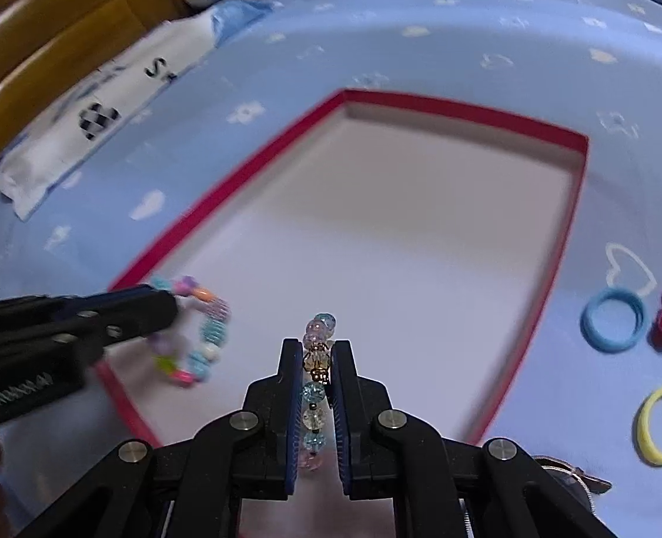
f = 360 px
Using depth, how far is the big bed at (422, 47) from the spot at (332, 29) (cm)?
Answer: 19.0 centimeters or so.
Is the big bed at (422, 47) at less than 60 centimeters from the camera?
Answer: yep
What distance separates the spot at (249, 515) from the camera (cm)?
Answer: Maybe 12.8 centimeters.
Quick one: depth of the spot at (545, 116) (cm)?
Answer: The camera is 23.8 centimeters from the spot at (545, 116).
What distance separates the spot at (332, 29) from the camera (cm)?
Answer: Around 47.1 centimeters.
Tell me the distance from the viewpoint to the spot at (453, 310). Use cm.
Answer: Estimated at 16.8 centimeters.
